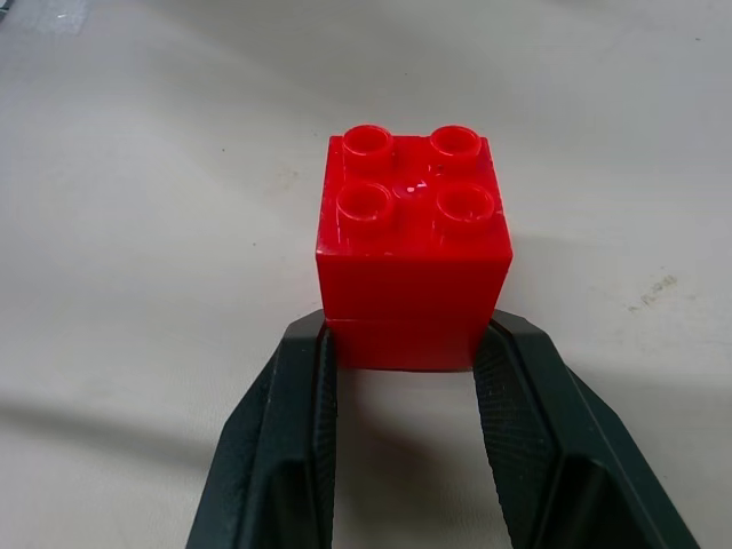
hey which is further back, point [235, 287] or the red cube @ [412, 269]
point [235, 287]
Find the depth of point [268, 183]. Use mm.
127
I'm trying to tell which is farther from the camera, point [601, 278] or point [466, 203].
point [601, 278]
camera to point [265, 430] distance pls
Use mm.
62
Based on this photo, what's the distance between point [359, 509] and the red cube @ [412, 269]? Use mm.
47
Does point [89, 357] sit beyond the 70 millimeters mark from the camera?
Yes.
